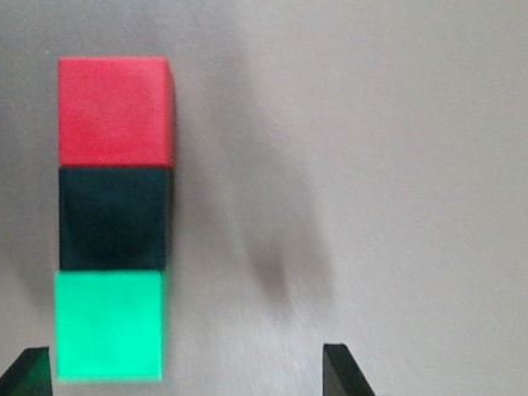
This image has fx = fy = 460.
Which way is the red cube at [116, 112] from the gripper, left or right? Left
